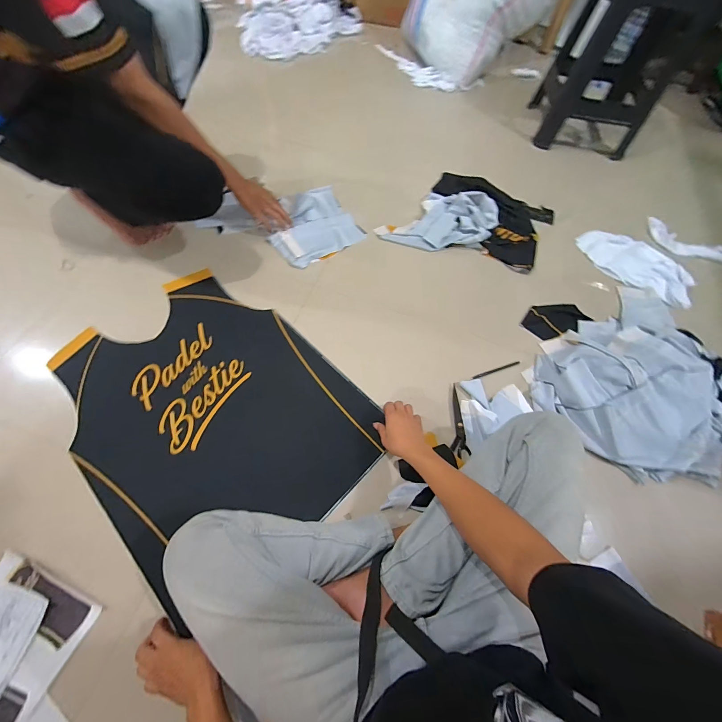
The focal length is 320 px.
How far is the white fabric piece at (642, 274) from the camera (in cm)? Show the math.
Edges: (576, 238), (688, 289)
True span ≈ 37.9 cm
Span in the image = √((688 - 576)² + (289 - 238)²) = 123 px
Depth = focal length × true span / span in the image = 320 × 37.9 / 123 = 98.6 cm
